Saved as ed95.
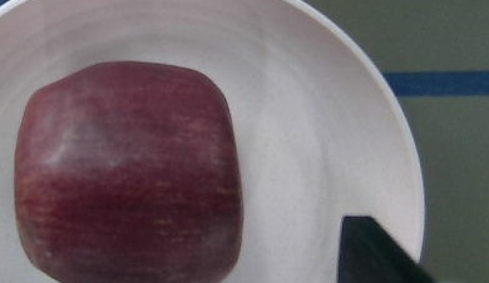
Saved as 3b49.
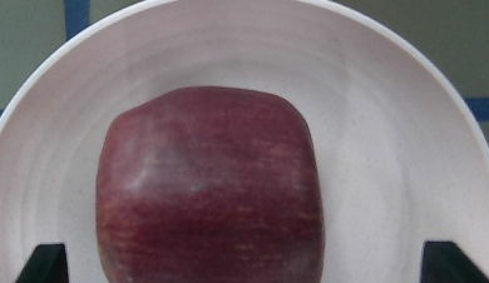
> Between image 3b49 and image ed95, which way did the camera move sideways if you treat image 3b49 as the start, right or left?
right
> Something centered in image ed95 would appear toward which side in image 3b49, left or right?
right
